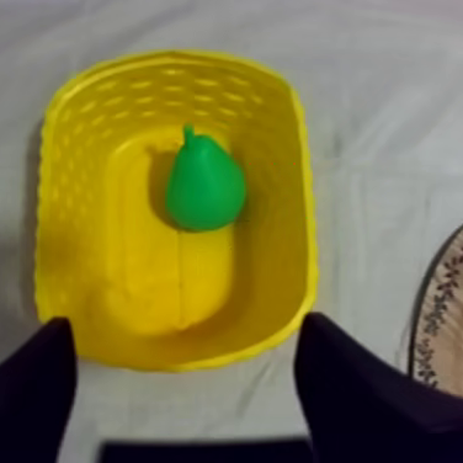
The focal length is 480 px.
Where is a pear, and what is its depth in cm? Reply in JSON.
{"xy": [207, 185], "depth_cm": 38.1}
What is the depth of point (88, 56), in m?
0.47
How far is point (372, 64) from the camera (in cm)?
46.8
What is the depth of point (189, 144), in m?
0.37
